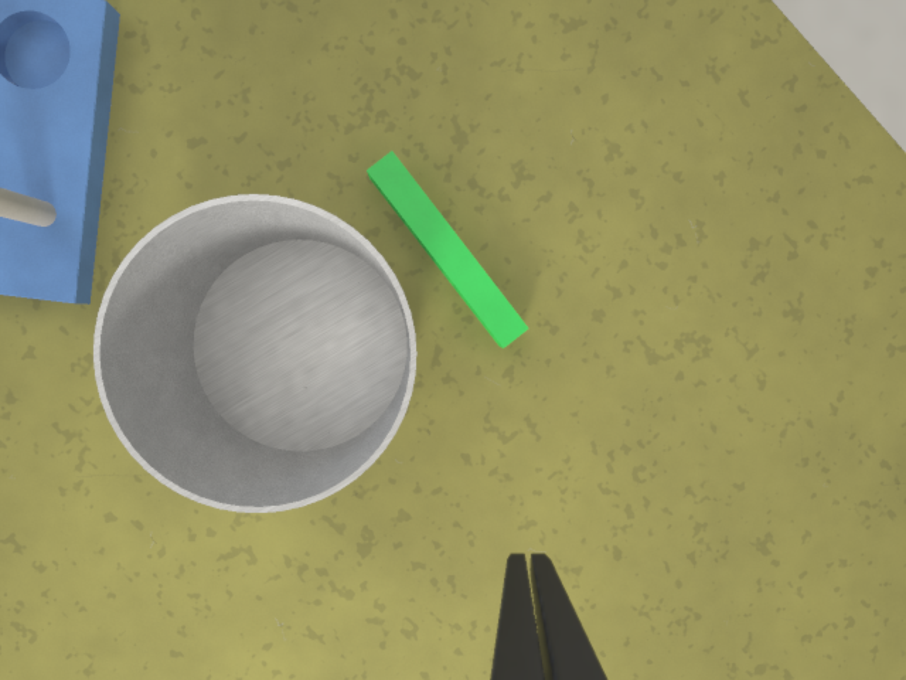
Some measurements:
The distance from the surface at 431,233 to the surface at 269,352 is 0.108 m.
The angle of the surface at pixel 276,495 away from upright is 2°.
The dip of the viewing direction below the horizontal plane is 87°.
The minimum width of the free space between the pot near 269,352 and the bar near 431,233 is 0.024 m.
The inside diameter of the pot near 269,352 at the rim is 0.123 m.
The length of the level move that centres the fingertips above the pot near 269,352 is 0.087 m.
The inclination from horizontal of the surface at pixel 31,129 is 0°.
